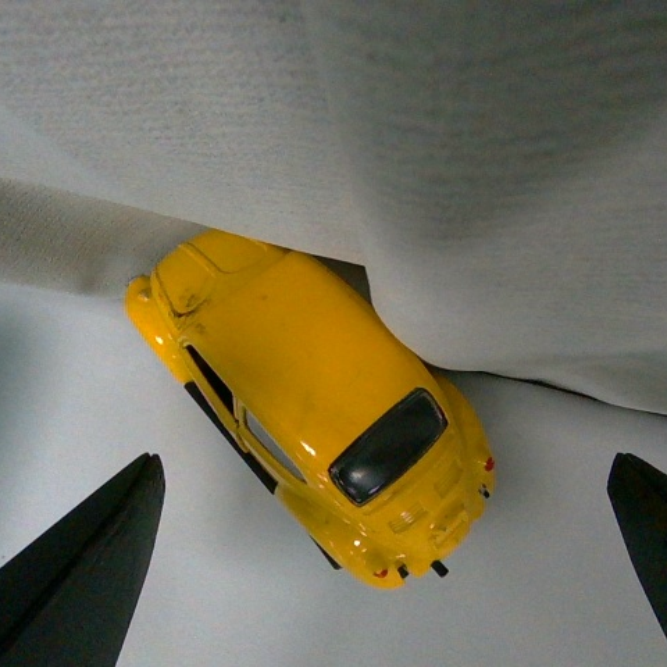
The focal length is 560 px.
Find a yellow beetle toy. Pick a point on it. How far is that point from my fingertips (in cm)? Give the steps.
Where the fingertips would meet: at (376, 458), depth: about 10.2 cm
Yellow beetle toy: at (306, 417), depth: about 10.4 cm
Forward = object depth - fingertip depth = 10.4 - 10.2 = 0.2 cm
Right of the fingertips: about -1.3 cm
Down from the fingertips: about -0.7 cm
Distance = sqrt(forward^2 + right^2 + down^2) = sqrt(0.2^2 + (-1.3)^2 + (-0.7)^2) = 1.5 cm
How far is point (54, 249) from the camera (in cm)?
12.0
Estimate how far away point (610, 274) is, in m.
0.067
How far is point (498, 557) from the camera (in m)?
0.130
